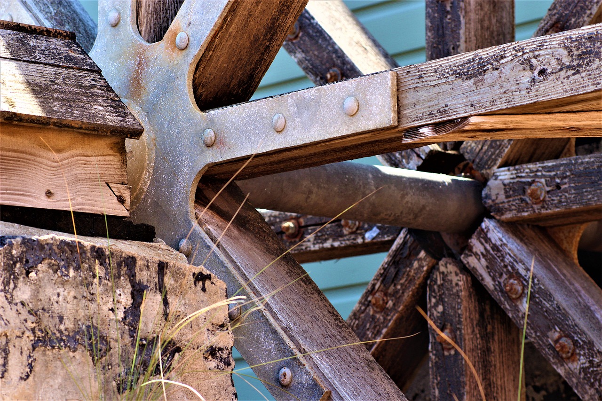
Question: Give me the range from the camera to the gray metal pipe.
Answer: Around 7.2 feet

Question: What's the camera depth reading for the wooden spoke seen at (471, 338)?
Answer: Around 7.7 feet

Question: Width across the gray metal pipe, please.
Answer: Around 0.4 feet

